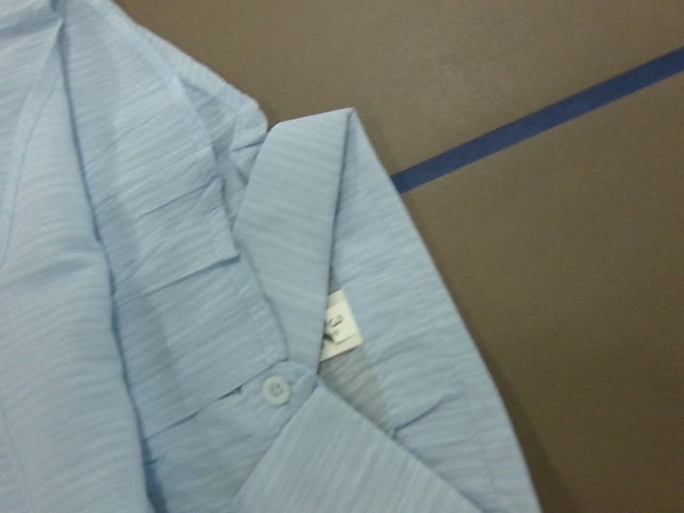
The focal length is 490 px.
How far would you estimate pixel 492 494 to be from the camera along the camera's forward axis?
181 millimetres

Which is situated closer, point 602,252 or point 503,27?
point 602,252

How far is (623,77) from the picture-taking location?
20.9 centimetres

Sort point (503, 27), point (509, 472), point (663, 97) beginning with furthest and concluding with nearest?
point (503, 27) > point (663, 97) > point (509, 472)

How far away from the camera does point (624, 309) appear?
189 mm

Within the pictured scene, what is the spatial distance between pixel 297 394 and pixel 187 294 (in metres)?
0.069

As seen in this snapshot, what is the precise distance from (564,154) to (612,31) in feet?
0.199

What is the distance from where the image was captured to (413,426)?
0.195 m

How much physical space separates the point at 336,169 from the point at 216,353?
0.097 m

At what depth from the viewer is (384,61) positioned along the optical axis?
23.3 cm

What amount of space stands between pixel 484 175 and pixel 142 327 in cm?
16.8

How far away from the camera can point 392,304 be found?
0.674 feet

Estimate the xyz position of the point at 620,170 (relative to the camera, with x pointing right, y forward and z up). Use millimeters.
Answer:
(113, 201, 34)

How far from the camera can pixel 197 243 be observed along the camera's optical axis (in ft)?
0.760

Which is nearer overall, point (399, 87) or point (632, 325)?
point (632, 325)

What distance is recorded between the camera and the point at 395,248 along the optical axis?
208 mm

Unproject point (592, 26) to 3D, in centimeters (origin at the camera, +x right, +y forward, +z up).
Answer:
(11.0, 21.6, 10.1)

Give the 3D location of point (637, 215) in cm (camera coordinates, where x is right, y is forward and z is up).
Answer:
(11.6, 19.5, 1.6)

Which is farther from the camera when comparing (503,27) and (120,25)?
(120,25)

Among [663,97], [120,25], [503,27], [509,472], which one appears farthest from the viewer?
[120,25]

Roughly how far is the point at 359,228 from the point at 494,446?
0.101 metres

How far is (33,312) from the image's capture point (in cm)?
24.0

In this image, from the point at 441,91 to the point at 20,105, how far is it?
0.233 m
